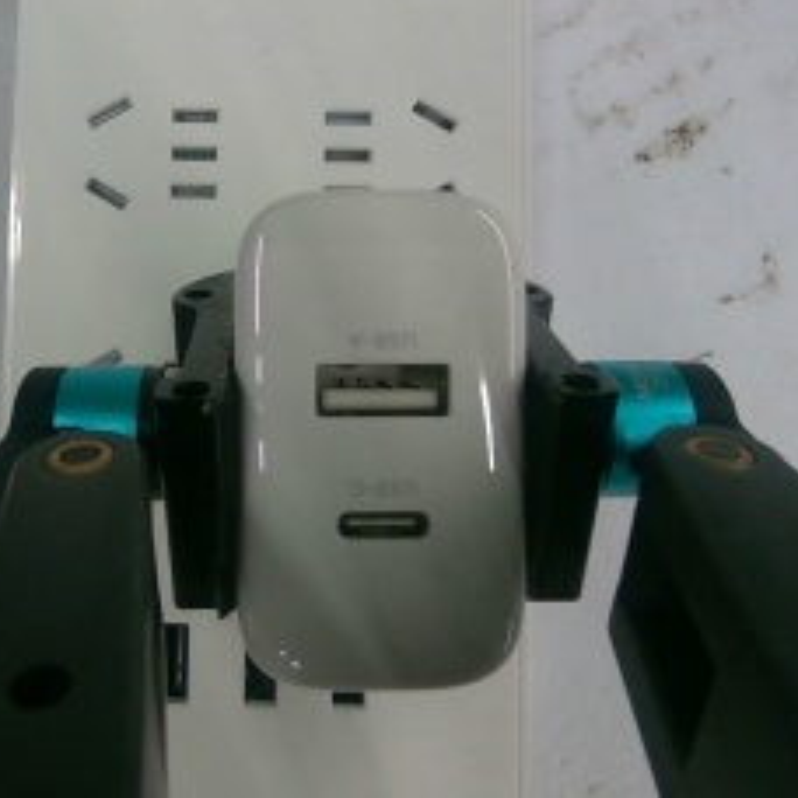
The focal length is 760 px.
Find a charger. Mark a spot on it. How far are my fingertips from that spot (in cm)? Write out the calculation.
Where the fingertips would meet: pixel (353, 420), depth ~ 11.2 cm
Charger: pixel (379, 327), depth ~ 8.7 cm
Forward = object depth - fingertip depth = 8.7 - 11.2 = -2.5 cm
Right of the fingertips ~ 0.1 cm
Down from the fingertips ~ -1.2 cm
Distance = sqrt(forward**2 + right**2 + down**2) = sqrt((-2.5)**2 + 0.1**2 + (-1.2)**2) = 2.8 cm
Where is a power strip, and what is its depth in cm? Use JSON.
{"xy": [246, 82], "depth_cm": 12.6}
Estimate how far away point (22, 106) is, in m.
0.13
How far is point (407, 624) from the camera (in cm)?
8.5
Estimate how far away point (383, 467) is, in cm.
8.5
